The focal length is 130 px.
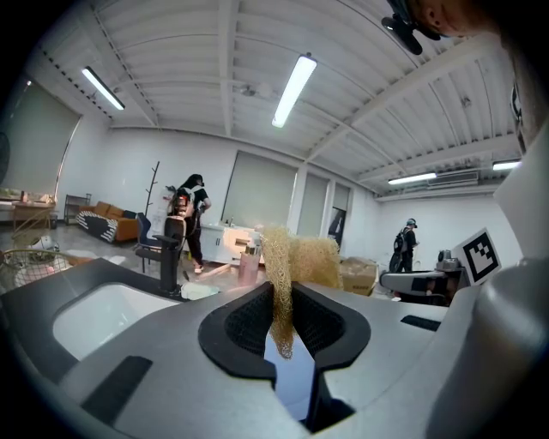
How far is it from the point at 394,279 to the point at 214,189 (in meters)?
3.032

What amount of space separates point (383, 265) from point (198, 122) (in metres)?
6.336

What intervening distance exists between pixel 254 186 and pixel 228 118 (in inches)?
60.20

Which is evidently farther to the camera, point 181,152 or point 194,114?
point 181,152

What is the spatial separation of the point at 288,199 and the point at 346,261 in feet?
6.387

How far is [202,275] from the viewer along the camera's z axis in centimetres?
179.2

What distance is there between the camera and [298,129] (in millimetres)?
2247

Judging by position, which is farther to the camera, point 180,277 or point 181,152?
point 181,152

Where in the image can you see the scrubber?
(298, 260)

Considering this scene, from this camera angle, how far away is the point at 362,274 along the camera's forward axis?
1.957m

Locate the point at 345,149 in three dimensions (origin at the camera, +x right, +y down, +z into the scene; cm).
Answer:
(146.8, -154.6, 252.4)

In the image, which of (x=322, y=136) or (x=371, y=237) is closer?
(x=322, y=136)

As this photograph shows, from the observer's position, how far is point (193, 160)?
8.032ft

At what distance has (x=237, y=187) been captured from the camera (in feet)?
9.401

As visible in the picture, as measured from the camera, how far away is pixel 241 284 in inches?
14.73

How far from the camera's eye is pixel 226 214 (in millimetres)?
2782

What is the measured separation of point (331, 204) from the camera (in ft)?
11.380

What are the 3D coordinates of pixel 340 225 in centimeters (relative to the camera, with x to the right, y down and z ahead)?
(186.7, 19.4, 378.7)
